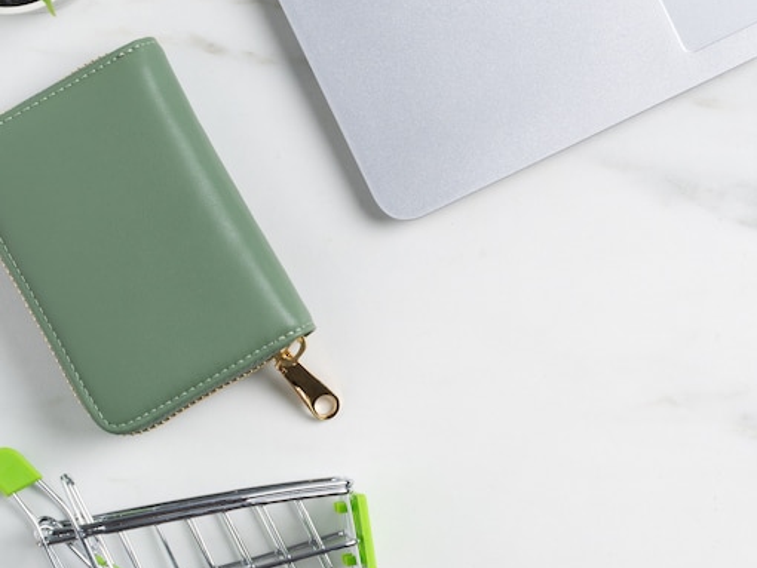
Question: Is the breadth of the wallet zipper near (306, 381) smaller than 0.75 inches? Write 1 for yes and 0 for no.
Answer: 1

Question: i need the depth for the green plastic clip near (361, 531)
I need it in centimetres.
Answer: It's about 49.7 centimetres away.

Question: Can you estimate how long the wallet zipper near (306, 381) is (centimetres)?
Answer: I'd guess 2.6 centimetres.

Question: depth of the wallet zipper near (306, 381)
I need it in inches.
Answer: Looks like 20.0 inches.

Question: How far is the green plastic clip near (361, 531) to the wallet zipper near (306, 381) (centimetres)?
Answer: They're about 4.9 centimetres apart.

